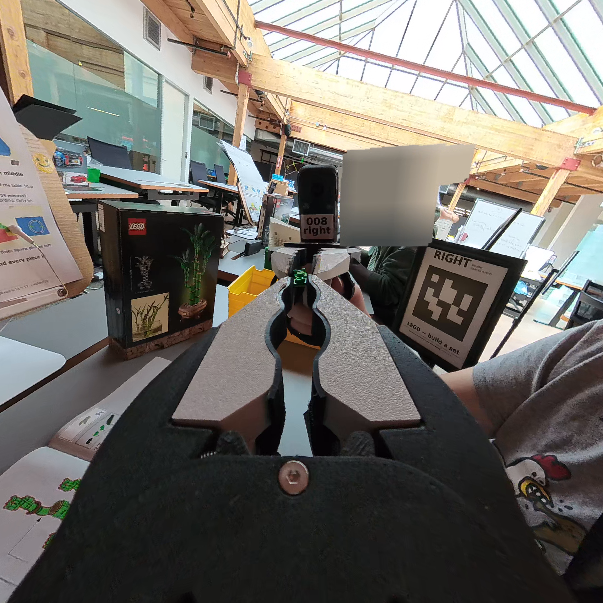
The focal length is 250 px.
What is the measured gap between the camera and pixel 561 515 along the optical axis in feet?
0.827

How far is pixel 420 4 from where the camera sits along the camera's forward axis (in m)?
4.837

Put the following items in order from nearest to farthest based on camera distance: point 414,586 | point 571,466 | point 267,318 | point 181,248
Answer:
point 414,586 → point 267,318 → point 571,466 → point 181,248

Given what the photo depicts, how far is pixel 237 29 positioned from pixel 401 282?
6.499 meters

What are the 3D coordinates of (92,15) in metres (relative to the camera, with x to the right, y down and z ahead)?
(-2.949, -4.039, 3.569)

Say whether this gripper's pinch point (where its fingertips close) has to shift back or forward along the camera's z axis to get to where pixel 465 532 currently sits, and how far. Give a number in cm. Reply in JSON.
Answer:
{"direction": "back", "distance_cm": 11.0}

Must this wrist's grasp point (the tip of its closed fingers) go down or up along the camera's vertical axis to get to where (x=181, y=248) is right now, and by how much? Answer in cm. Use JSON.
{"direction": "up", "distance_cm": 8.1}

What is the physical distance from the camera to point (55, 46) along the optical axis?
10.906 ft

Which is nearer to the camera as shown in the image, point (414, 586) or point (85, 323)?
point (414, 586)

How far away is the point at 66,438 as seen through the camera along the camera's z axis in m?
0.308

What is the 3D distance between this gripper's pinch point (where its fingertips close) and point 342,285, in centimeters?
8.8

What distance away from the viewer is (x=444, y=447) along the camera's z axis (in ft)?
0.192

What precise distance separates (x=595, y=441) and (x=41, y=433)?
0.626 metres

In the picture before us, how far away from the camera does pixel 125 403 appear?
37.7cm

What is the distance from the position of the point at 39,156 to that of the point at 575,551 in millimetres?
761

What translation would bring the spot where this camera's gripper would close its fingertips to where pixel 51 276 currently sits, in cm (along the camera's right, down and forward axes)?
(-34.4, -2.0, 19.6)

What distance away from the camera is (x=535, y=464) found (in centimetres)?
28.7

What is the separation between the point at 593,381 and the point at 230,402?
408 mm

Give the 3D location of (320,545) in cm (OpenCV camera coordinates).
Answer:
(0.3, 4.0, 4.2)

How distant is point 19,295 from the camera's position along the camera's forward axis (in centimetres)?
31.3

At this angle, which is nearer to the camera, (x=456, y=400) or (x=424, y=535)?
(x=424, y=535)

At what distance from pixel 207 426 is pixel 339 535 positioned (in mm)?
38

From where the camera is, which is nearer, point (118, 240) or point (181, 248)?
point (118, 240)

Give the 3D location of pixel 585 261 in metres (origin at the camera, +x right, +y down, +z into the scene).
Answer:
(5.093, -0.719, 4.541)

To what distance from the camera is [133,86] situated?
4.563 meters

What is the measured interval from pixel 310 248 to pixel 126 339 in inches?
14.76

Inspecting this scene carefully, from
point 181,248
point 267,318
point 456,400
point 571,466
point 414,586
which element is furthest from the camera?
point 181,248
